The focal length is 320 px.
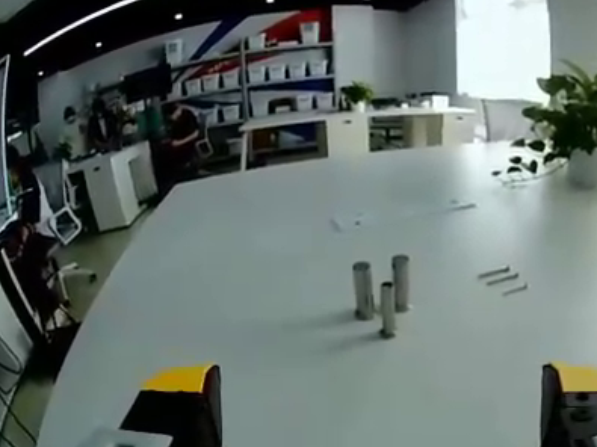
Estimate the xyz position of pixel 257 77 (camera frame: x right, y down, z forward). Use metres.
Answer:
(-0.771, -2.378, 4.907)

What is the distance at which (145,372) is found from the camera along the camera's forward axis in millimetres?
302

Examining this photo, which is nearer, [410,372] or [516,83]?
[410,372]

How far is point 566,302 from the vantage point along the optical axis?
0.275 m

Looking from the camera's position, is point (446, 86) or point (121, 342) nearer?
point (121, 342)

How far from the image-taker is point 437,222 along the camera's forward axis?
0.531m

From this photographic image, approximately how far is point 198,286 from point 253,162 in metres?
4.466

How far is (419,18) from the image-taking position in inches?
173.89

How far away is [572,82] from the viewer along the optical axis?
542 mm

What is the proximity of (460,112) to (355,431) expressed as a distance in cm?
352.6

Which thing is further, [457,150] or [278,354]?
[457,150]

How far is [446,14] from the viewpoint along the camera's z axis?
364.9 centimetres

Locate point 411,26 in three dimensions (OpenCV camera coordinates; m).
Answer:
(1.825, -3.586, 4.709)

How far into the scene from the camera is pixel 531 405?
0.182 m

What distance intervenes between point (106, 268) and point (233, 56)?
3983 mm

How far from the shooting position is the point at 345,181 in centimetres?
83.4

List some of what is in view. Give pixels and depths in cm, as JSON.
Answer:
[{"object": "pot", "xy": [591, 166], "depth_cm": 56.7}, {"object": "plant", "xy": [594, 109], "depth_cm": 49.5}]

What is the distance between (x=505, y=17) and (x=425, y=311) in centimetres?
395.0
